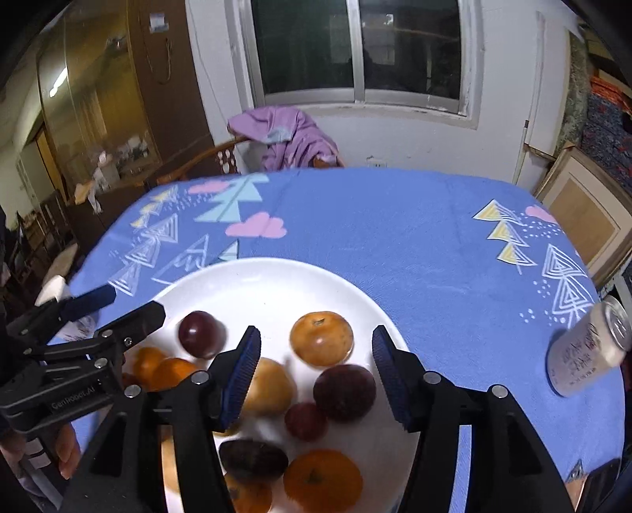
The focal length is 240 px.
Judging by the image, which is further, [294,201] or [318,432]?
[294,201]

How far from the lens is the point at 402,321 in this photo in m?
0.203

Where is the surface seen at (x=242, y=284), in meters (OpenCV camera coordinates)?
(-0.070, 0.014, 0.220)

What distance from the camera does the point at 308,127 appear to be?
31.18 inches

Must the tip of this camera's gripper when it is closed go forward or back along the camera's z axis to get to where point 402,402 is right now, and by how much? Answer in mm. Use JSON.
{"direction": "back", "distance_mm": 62}

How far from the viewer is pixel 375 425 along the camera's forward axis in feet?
0.446

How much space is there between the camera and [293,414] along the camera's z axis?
5.24 inches

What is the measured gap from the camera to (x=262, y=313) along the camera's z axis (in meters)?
0.211

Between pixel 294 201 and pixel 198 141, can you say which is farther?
pixel 198 141

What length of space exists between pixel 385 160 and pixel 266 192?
0.938m

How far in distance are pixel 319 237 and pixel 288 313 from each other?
0.113 meters

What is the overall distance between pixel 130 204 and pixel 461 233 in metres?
1.181

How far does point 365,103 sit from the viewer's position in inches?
38.58

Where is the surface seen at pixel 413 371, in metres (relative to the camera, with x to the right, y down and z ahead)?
(0.034, 0.036, 0.076)

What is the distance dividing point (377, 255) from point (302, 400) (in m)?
0.167

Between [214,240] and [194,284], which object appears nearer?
[194,284]

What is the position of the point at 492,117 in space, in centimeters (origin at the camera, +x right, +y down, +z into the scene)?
(83.1, -72.3, 75.8)

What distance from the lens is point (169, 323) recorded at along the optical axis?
0.659ft

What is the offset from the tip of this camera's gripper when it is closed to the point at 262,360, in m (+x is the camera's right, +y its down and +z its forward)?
(-0.039, 0.026, 0.026)

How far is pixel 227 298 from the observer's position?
21.7 centimetres

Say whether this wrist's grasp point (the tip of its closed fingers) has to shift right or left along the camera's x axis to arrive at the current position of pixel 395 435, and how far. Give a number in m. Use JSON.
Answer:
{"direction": "right", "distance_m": 0.048}

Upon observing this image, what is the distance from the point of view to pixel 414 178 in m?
0.354

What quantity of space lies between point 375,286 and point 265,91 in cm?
132.4

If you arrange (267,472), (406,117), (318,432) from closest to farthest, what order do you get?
1. (267,472)
2. (318,432)
3. (406,117)

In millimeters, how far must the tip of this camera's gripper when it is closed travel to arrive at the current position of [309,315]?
43

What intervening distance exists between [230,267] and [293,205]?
0.486 ft

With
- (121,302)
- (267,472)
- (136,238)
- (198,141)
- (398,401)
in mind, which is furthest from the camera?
(198,141)
